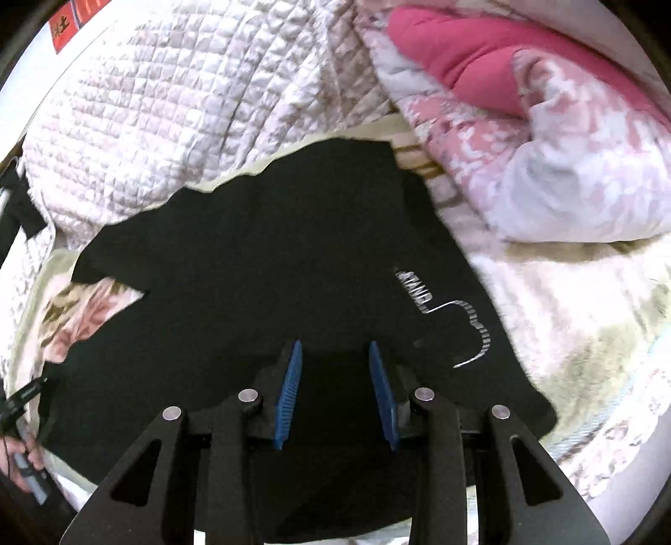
Would you say point (344, 297) or point (360, 491) is farther from the camera?
[1] point (344, 297) [2] point (360, 491)
1
Estimate the true distance between point (314, 118) and point (407, 191).
[1] 351 mm [2] 248 mm
2
Is point (407, 191) more remote from the camera than point (314, 118)?
[1] No [2] Yes
1
How far off is point (198, 152) from whoever took this picture?
[1] 327 mm [2] 169 mm
1
Estimate the true distance between point (344, 297) and point (360, 491).
[1] 60 mm [2] 35 mm [3] 20 mm [4] 104 mm
4
What's the range from the camera to point (369, 429)?
[1] 68 mm [2] 101 mm [3] 152 mm
2
In this image, is point (318, 479) over 190 mm away from the camera?
[1] No [2] Yes
1
